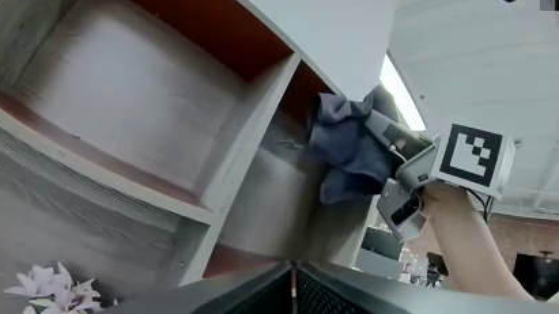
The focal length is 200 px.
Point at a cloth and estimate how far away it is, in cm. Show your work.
Position in the image: (357, 158)
Endpoints: (349, 101), (362, 196)
Apparent span = sqrt((362 - 349)^2 + (196 - 101)^2) = 96 px
True span: about 14.1 cm
Distance from the camera = focal length * true span / apparent span = 200 * 14.1 / 96 = 29.4 cm
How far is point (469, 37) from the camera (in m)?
1.26
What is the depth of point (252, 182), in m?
0.35
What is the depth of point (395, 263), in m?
1.92
